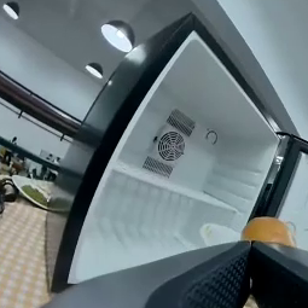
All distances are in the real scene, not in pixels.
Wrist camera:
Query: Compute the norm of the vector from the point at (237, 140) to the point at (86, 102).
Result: 500.7 cm
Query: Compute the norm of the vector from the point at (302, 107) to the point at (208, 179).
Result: 221.0 cm
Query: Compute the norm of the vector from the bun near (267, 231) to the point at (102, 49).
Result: 483.7 cm
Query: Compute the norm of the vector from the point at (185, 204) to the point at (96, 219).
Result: 27.2 cm
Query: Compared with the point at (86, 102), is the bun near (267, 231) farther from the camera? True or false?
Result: False
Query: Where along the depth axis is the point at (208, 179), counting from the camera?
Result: 59.0 cm
